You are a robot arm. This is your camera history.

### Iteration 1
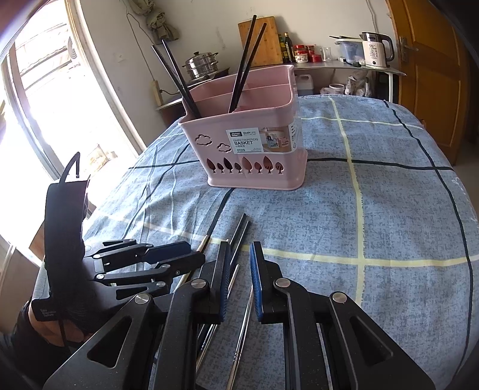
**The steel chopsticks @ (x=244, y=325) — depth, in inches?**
Approx. 5.2 inches

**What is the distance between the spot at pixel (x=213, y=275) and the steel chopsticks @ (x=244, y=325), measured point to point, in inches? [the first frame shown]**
Approx. 3.4 inches


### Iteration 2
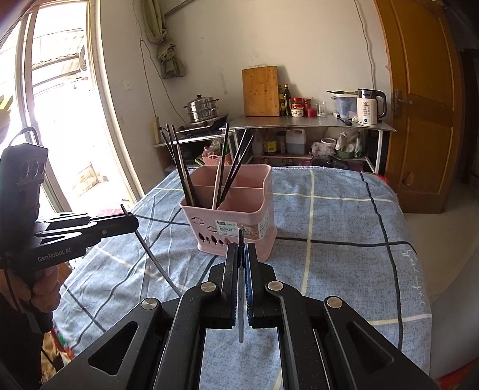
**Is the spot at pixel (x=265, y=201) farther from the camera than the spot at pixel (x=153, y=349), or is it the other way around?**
The spot at pixel (x=265, y=201)

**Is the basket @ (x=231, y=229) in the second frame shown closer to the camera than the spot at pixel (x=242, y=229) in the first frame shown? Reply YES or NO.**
NO

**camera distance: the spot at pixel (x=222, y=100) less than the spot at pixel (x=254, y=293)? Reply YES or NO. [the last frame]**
NO


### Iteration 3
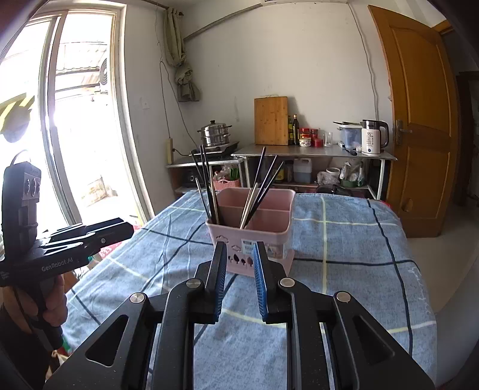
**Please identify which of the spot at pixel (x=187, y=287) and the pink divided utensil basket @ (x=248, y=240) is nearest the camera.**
The spot at pixel (x=187, y=287)


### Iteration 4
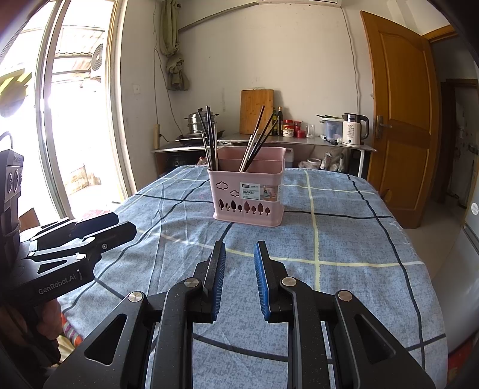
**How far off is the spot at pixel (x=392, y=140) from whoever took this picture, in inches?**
Approx. 39.7 inches

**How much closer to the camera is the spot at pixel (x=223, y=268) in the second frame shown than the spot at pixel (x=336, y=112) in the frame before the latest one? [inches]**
46.3 inches

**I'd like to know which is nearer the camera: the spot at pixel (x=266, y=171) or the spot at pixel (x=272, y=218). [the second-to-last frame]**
The spot at pixel (x=272, y=218)

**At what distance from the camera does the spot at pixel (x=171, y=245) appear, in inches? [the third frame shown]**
Approx. 17.3 inches

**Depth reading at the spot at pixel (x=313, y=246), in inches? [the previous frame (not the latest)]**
Approx. 14.6 inches

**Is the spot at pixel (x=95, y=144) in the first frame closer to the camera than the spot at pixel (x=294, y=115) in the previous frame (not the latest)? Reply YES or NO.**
NO

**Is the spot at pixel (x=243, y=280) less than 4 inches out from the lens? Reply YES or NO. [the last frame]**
NO

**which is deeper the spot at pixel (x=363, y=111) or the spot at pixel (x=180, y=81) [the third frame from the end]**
The spot at pixel (x=180, y=81)

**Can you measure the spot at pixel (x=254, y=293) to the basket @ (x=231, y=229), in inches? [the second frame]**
Approx. 8.8 inches

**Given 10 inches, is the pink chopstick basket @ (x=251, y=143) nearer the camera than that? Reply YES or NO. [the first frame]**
YES

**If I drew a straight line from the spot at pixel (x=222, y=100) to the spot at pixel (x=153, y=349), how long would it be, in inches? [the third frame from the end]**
Approx. 70.9 inches

